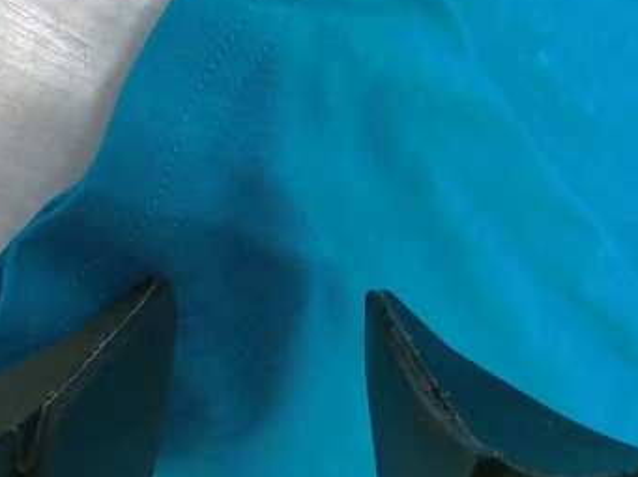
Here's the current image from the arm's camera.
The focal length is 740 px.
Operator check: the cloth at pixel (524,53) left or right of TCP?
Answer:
That's right.
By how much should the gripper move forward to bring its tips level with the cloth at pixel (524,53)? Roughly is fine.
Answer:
That'd be 3 in.
